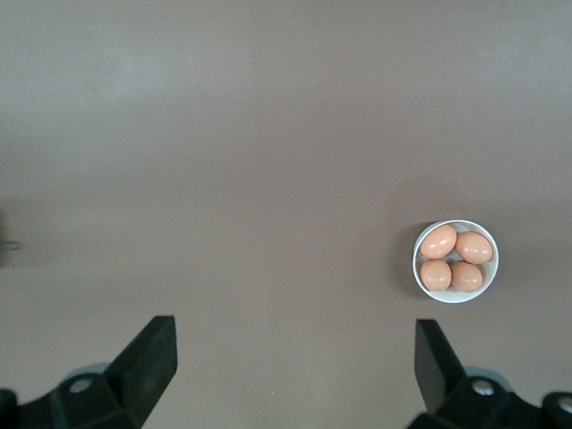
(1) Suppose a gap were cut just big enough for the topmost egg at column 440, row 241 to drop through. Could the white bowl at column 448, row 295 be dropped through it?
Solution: No
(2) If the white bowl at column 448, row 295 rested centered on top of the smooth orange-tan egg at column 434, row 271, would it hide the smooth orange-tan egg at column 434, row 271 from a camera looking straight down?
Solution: Yes
